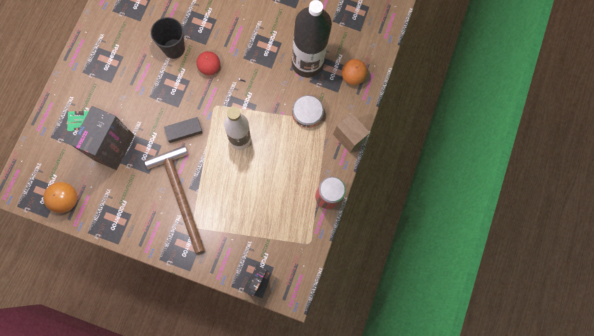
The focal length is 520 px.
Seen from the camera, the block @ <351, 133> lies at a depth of 1.34 m.
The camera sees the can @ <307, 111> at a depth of 1.39 m.
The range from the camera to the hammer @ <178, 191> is 1.34 m.
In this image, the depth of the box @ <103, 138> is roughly 1.22 m.
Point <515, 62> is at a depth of 1.31 m.
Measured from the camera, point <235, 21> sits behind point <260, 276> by 0.22 m.
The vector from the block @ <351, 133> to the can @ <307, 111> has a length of 0.14 m.
